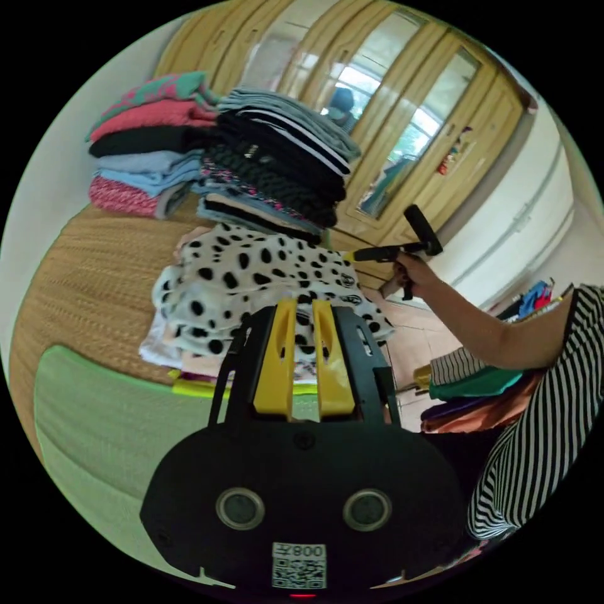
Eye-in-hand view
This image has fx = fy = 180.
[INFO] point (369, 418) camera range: 0.06 m
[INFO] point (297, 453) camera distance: 0.04 m
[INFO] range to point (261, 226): 0.38 m
